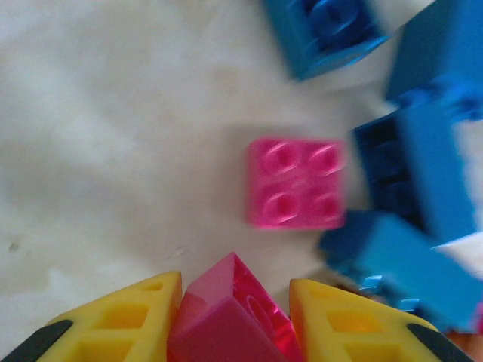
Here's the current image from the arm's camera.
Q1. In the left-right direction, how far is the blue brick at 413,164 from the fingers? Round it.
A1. I'd say 0.06 m to the right.

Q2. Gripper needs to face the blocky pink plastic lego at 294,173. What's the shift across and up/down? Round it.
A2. Roughly 0.02 m to the right and 0.03 m up.

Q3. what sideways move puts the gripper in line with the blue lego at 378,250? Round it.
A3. 0.04 m to the right, approximately.

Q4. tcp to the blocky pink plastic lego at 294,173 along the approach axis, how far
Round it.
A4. 0.02 m ahead.

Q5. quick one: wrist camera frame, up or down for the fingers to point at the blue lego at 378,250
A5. The gripper should go up.

